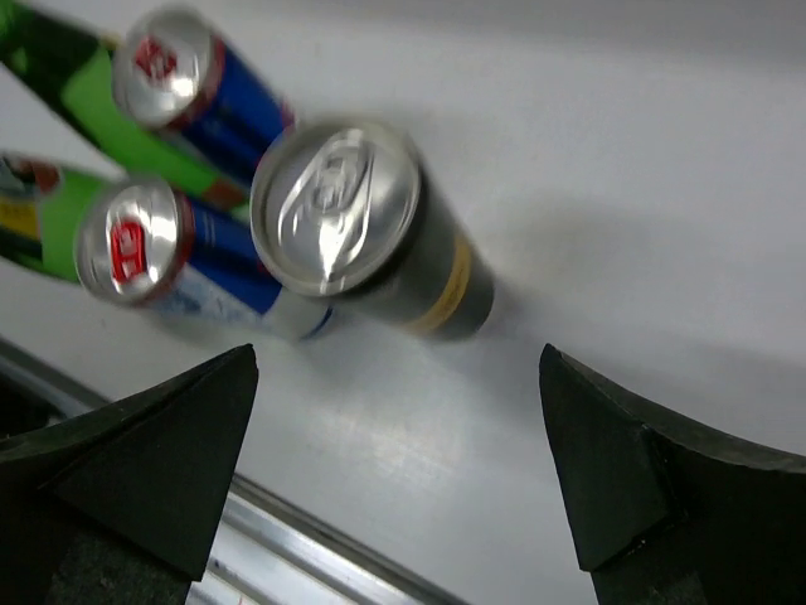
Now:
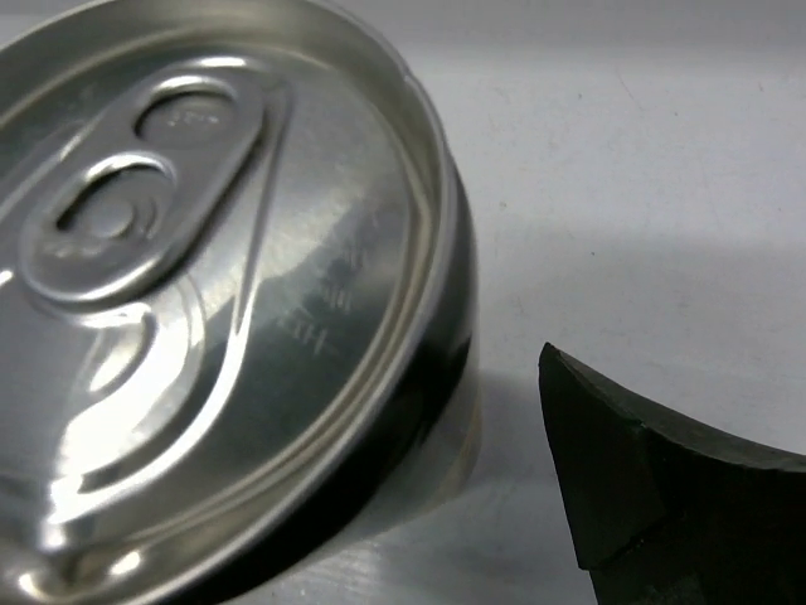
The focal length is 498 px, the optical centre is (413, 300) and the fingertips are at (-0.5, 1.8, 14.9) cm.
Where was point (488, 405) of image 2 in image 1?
[496, 293]
